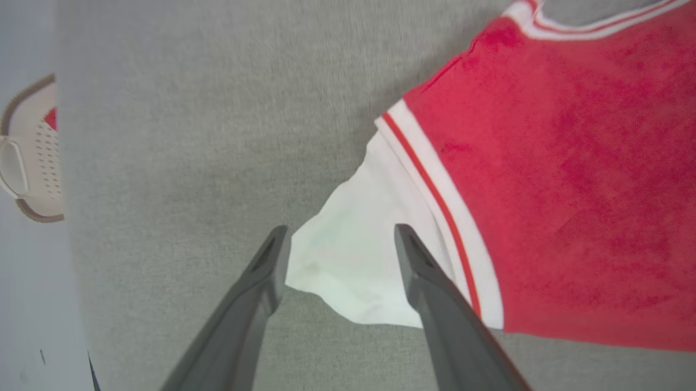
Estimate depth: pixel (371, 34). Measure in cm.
About 16.3cm.
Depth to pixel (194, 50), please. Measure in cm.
About 18.1cm.
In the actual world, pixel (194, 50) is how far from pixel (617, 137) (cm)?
About 27.4cm.
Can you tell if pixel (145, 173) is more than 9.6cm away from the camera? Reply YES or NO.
YES.
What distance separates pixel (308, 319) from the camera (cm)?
About 17.4cm.
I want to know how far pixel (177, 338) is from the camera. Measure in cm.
About 18.5cm.
